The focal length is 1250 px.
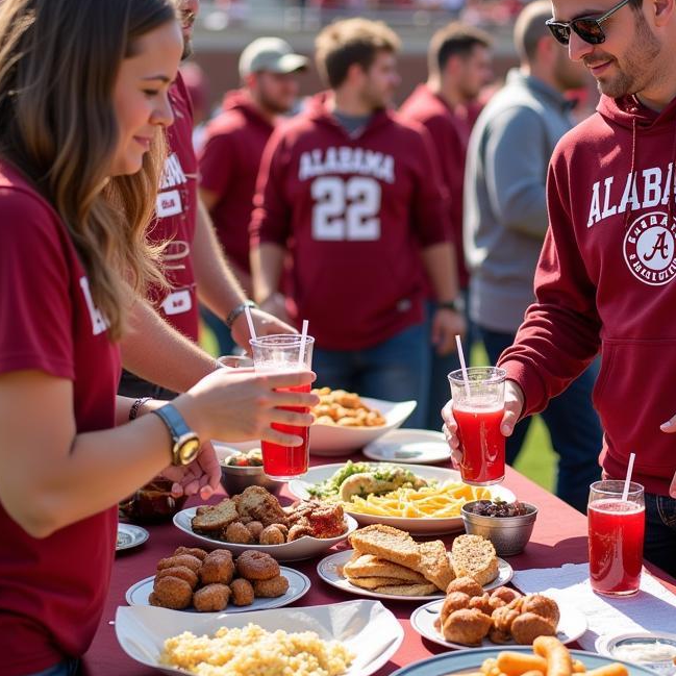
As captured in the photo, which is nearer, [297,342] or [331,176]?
[297,342]

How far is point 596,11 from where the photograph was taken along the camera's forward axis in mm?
2981

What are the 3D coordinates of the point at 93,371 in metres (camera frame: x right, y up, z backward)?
(-0.41, -0.06, -2.10)

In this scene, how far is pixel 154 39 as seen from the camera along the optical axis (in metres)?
2.10

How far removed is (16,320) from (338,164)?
4506mm

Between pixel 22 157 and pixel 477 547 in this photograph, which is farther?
pixel 477 547

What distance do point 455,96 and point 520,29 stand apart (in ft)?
5.81

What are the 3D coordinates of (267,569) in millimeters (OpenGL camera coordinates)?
(-152, -497, -2700)

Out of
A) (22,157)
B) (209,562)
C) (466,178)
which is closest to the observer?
(22,157)

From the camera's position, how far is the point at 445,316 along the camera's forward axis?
6.94 metres

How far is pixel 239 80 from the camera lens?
78.7 ft

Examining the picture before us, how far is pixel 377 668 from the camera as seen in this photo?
2249mm

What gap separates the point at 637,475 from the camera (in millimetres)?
2994

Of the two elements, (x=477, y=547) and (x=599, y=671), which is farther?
(x=477, y=547)

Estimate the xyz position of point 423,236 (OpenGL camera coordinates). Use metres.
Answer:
(0.45, 0.53, -6.58)

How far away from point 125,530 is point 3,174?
1.45 metres

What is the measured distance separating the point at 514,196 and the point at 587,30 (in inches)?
118

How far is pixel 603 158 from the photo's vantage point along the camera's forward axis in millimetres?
3112

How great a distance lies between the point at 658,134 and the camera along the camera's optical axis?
118 inches

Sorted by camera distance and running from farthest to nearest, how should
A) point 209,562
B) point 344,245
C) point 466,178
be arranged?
point 466,178 > point 344,245 > point 209,562

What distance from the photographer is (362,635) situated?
2.41 metres

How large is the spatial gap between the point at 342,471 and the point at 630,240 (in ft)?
3.59

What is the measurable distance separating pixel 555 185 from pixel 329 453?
1261mm
